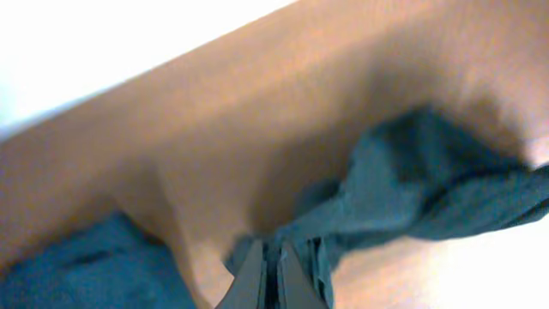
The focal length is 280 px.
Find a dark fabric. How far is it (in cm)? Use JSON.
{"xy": [430, 187], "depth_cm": 39.7}
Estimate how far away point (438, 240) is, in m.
0.40
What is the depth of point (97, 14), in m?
0.38
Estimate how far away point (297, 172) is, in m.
0.43
